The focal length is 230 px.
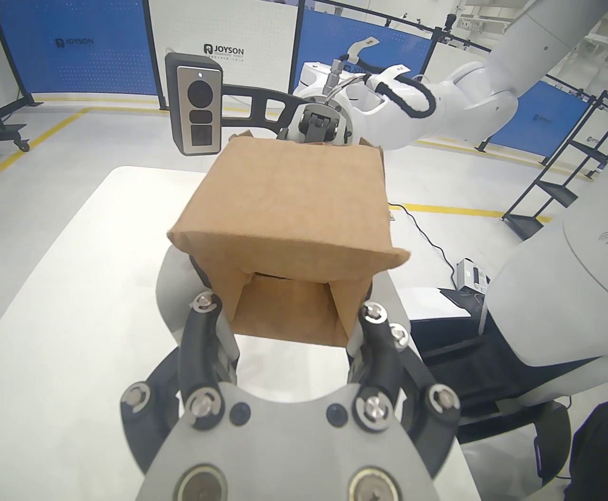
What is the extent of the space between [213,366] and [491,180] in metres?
3.498

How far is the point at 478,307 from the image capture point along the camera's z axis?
0.722m

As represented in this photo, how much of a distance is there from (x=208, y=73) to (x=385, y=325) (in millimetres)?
187

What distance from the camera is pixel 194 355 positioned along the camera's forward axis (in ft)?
0.237

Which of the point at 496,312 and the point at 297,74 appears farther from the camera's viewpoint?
the point at 297,74

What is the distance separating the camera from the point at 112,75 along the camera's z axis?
7.233ft

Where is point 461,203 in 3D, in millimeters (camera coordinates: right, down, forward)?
(1565, -469, 2014)

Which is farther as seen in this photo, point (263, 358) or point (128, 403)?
point (263, 358)

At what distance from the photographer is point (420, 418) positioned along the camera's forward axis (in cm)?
6.7

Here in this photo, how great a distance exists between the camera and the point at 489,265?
1.494 m

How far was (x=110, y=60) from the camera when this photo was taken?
2.099 m

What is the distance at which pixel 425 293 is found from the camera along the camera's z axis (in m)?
0.776

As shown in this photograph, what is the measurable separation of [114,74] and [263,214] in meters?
3.377

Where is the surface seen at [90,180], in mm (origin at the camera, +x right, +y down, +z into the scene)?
(-1354, -506, 1465)

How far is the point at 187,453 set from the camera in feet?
0.164

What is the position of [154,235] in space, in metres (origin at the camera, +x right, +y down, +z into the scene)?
(-0.254, -0.036, 0.417)

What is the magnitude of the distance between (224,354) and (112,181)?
0.603m

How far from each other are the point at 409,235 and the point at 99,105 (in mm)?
3418

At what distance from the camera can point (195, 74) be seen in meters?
0.146

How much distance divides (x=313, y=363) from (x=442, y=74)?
3636 millimetres

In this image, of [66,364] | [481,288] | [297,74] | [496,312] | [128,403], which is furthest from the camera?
[297,74]

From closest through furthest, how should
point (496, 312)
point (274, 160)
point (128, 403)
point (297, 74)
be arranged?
point (128, 403)
point (274, 160)
point (496, 312)
point (297, 74)

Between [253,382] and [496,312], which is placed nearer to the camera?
[253,382]
